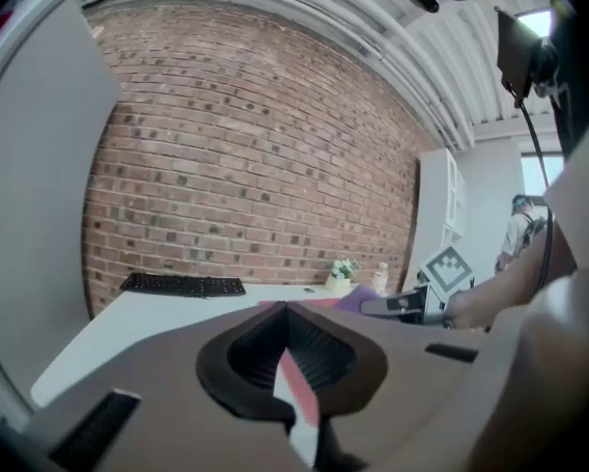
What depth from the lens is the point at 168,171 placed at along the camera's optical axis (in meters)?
0.49

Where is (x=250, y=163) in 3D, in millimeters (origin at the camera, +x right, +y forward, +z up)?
(-191, 627, 318)

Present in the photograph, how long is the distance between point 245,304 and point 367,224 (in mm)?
873

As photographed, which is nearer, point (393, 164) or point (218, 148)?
point (218, 148)

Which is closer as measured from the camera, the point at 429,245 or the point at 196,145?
the point at 196,145

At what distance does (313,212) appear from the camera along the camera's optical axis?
2.617ft

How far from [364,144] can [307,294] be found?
3.205ft

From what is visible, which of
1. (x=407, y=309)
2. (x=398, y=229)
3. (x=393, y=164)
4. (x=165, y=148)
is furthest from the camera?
(x=398, y=229)

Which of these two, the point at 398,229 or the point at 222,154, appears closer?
the point at 222,154

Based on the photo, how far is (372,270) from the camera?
3.572ft

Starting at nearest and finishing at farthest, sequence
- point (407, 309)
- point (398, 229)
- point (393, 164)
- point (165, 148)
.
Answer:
point (407, 309) → point (165, 148) → point (393, 164) → point (398, 229)

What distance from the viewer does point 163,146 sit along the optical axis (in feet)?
1.50

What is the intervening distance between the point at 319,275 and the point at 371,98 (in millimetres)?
1360

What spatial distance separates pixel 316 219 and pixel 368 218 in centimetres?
41.7

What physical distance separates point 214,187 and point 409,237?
1.57 m

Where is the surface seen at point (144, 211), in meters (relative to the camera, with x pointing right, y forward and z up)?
(-0.595, 0.467, 0.093)

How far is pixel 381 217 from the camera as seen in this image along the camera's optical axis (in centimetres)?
105.1

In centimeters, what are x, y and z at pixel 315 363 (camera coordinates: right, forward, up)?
(1.3, 7.8, -7.5)

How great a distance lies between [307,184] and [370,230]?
568 mm

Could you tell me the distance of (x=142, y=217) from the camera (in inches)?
18.37

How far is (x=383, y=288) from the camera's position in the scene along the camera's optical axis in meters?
0.76

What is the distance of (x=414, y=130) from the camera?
3.934 feet

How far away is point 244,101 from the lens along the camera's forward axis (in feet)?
1.84
